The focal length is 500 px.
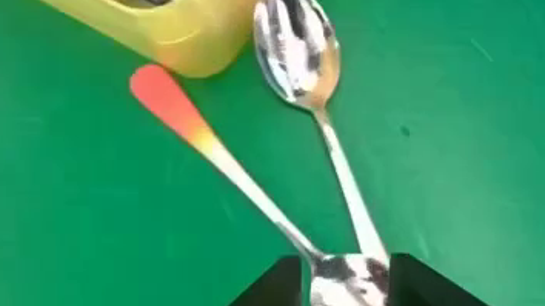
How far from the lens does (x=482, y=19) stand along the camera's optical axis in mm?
224

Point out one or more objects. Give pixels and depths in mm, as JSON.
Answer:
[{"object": "spoon bowl", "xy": [351, 305], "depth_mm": 177}]

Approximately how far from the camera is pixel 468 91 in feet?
0.703

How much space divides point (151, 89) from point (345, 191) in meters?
0.103

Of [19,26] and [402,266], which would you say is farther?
[19,26]

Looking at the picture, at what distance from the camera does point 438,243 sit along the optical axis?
0.196m

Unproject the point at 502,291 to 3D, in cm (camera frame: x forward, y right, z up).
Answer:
(18.6, 8.9, -5.4)

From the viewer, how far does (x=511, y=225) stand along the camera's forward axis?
0.194 meters

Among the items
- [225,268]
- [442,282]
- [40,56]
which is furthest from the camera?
[40,56]

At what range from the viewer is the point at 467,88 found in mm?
215

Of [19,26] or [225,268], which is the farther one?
[19,26]

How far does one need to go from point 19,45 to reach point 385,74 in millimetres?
184

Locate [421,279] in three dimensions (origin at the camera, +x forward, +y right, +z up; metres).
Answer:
(0.088, 0.027, -0.023)

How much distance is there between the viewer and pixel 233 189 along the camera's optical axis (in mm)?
218

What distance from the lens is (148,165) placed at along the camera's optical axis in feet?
0.748

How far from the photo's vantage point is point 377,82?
0.222 metres

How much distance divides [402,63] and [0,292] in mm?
206

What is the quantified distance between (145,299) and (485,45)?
0.184 meters
